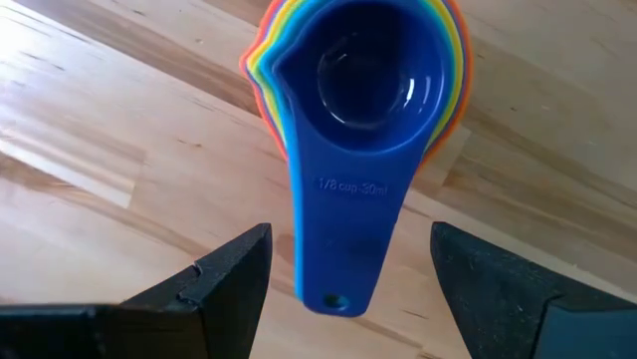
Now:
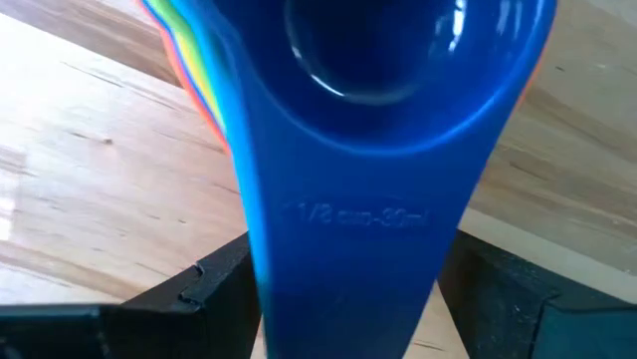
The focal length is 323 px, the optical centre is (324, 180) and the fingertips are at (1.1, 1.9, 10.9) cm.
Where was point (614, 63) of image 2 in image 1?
[554, 106]
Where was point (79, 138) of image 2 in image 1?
[180, 142]
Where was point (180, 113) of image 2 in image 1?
[247, 129]
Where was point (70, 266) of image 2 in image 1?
[163, 230]
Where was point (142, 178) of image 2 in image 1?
[218, 170]
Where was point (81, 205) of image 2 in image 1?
[176, 187]
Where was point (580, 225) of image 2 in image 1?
[536, 226]
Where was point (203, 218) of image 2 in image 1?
[255, 201]
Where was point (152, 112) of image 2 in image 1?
[229, 127]
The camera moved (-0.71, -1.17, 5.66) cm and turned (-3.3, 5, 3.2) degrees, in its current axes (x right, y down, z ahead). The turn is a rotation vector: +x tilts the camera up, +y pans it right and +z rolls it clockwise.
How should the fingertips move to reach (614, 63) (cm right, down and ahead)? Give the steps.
Match in image 1: (554, 106)
Lens distortion: small
With the camera's turn undone = (554, 106) rotated by (3.3, -5, -3.2) degrees = (512, 79)
Parallax in x = 512 - 614 = -102 px
Pixels from centre = 512 - 324 = 188 px
Depth = (focal length * move right - pixels from centre * move ahead) / parallax = (323 * (-0.71) - 188 * 5.66) / (-102) = (-229.33 - 1064.08) / (-102) = -1293.41 / (-102) = 12.7 cm
Right of the camera = (x - centre x) * depth / focal length = (614 - 324) * 12.7 / 323 = 11.4 cm
Down from the camera = (y - centre y) * depth / focal length = (63 - 180) * 12.7 / 323 = -4.6 cm
Offset = (right, down, depth) - fingertips = (11.4, -4.6, 12.7) - (1.1, 1.9, 10.9) = (10.3, -6.5, 1.8) cm
Is that point where the fingertips would close? no
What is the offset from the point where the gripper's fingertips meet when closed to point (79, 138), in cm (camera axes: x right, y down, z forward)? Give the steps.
Match in image 1: (180, 142)
Lens distortion: small
With the camera's turn undone = (180, 142) rotated by (3.3, -5, -3.2) degrees = (141, 130)
Parallax in x = 141 - 79 = 62 px
Pixels from centre = 141 - 324 = -183 px
Depth = (focal length * move right - pixels from centre * move ahead) / parallax = (323 * (-0.71) - (-183) * 5.66) / 62 = (-229.33 - (-1035.78)) / 62 = 806.45 / 62 = 13.0 cm
Right of the camera ≈ -10.0 cm
Down from the camera ≈ -1.7 cm
Offset = (right, down, depth) - fingertips = (-10.0, -1.7, 13.0) - (1.1, 1.9, 10.9) = (-11.1, -3.6, 2.1) cm
Is that point where the fingertips would close? no
